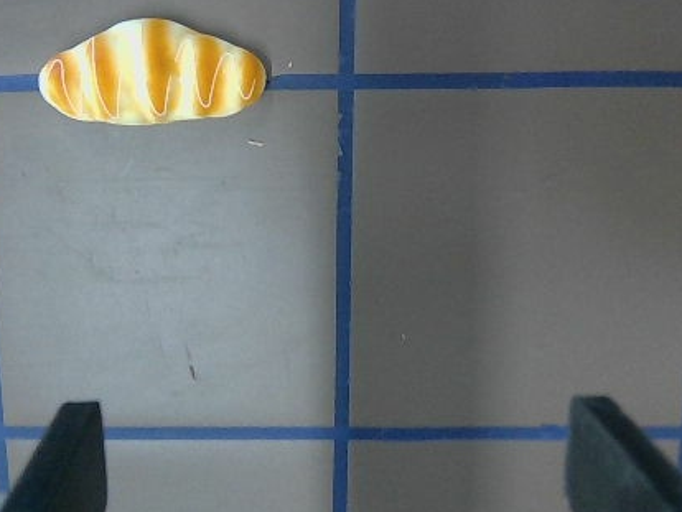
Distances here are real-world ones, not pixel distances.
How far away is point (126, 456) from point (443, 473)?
223mm

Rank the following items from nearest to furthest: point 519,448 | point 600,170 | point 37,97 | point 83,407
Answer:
point 83,407 < point 37,97 < point 600,170 < point 519,448

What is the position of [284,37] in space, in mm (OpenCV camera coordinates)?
(-35, -136, 471)

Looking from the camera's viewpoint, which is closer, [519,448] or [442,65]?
[442,65]

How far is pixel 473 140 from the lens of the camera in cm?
49.5

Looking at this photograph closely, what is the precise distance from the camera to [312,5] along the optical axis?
468 mm

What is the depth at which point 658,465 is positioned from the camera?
0.12 meters

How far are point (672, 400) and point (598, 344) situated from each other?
68 mm

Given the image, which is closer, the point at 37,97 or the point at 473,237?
the point at 37,97

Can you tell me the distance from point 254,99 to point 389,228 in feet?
0.40

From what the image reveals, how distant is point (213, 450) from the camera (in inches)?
21.26

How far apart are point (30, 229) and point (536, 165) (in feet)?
1.08

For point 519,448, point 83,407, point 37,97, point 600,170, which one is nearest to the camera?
point 83,407

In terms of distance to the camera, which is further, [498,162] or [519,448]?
[519,448]

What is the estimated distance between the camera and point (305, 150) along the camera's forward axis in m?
0.49

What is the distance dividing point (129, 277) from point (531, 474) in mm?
311

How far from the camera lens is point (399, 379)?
1.754ft

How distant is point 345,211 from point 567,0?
188mm

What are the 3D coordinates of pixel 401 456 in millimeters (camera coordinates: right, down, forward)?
(41, 140, 549)

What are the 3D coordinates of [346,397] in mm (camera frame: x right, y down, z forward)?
(4, 97, 536)

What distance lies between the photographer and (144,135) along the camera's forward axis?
0.48 meters

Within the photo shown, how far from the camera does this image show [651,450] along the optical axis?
0.412ft

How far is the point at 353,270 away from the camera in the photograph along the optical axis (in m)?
0.51
